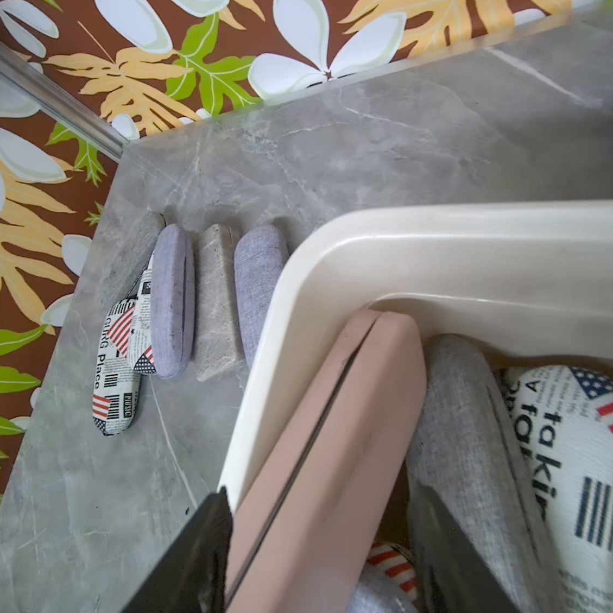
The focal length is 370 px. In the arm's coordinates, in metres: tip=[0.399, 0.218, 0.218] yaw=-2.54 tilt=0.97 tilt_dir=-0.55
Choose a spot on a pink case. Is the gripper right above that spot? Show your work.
Pink case: at (324, 460)
Where the gripper would land: (457, 484)
Error right in the image ≈ -0.022 m
Error up in the image ≈ 0.013 m
Image right, in the arm's axes = (cos(yaw), sin(yaw)) = (cos(-2.54), sin(-2.54)) = (-0.824, -0.566)
Image up, in the arm's axes = (-sin(yaw), cos(yaw)) = (0.566, -0.824)
Move = error right × image right + error up × image up = -0.022 × (-0.824, -0.566) + 0.013 × (0.566, -0.824) = (0.025, 0.002) m
New position = tip + move = (0.399, 0.218) + (0.025, 0.002) = (0.424, 0.220) m
Distance to move = √(0.025² + 0.002²) = 0.025 m
Lined up (within 0.02 m)? 0.025 ≥ 0.02, so no
